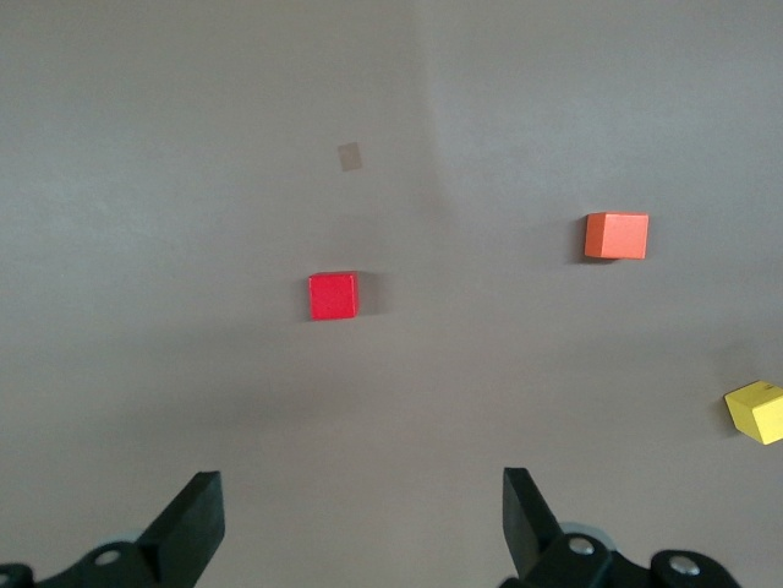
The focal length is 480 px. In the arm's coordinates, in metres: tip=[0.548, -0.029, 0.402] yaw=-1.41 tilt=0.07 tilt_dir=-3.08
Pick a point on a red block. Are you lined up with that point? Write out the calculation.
Red block: pixel (333, 290)
Spot straight below the gripper: (389, 300)
Offset right in the picture ≈ -0.060 m
Offset up in the picture ≈ 0.018 m
Picture right, in the arm's axes = (cos(yaw), sin(yaw)) = (cos(-1.41), sin(-1.41)) = (0.160, -0.987)
Picture up, in the arm's axes = (-sin(yaw), cos(yaw)) = (0.987, 0.160)
Move = offset right × picture right + offset up × picture up = -0.060 × (0.160, -0.987) + 0.018 × (0.987, 0.160) = (0.008, 0.062) m
New position = tip + move = (0.548, -0.029) + (0.008, 0.062) = (0.556, 0.033) m
Distance to move = √(0.008² + 0.062²) = 0.063 m
Lined up (within 0.02 m)? 0.063 ≥ 0.02, so no
